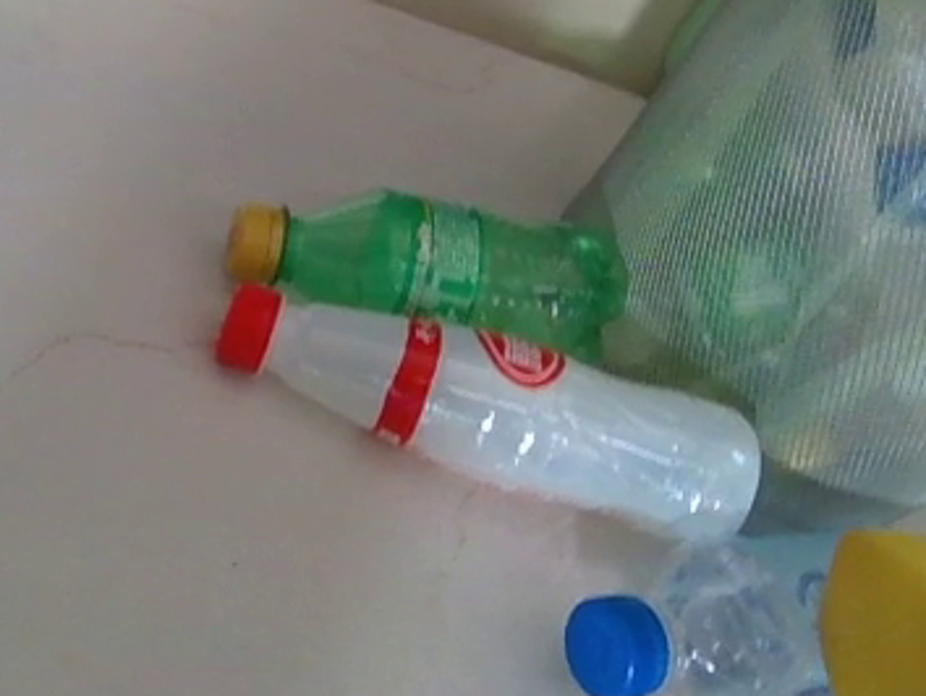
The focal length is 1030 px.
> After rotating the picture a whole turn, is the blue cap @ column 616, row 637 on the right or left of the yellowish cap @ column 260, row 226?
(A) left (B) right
B
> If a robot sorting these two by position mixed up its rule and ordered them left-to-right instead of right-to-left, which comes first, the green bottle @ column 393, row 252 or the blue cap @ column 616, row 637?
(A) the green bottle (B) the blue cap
A
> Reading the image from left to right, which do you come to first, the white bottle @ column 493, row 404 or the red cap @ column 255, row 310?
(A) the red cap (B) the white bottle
A
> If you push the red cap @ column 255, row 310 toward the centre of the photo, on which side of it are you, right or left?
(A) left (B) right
A
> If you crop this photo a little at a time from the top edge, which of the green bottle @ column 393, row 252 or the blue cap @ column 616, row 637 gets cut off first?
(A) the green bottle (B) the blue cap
A
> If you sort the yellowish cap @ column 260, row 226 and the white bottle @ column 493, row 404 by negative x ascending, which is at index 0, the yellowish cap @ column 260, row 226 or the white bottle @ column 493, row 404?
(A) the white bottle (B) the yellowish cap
A
